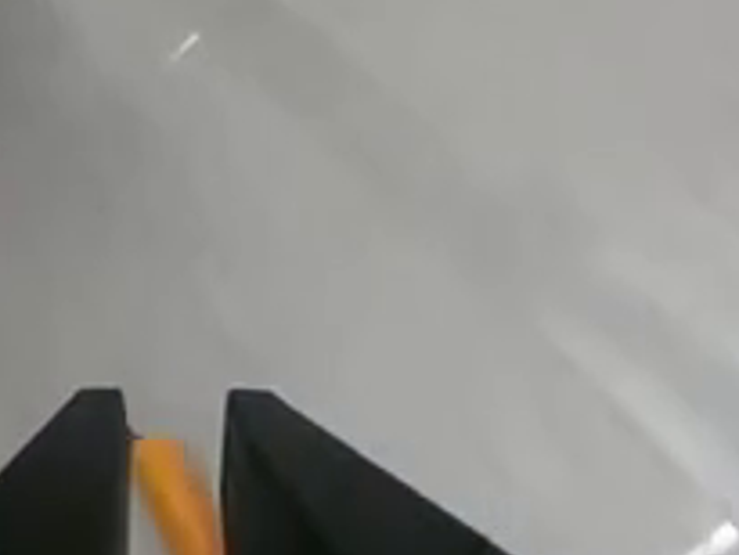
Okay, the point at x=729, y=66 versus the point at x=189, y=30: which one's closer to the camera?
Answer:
The nearer one is the point at x=729, y=66.
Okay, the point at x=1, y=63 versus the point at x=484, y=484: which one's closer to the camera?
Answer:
The nearer one is the point at x=484, y=484.
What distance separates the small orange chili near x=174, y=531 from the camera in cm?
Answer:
It's 30.0 cm away.
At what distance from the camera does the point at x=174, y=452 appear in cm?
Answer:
It's roughly 30.9 cm from the lens.
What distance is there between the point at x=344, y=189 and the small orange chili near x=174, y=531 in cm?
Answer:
About 10.5 cm.
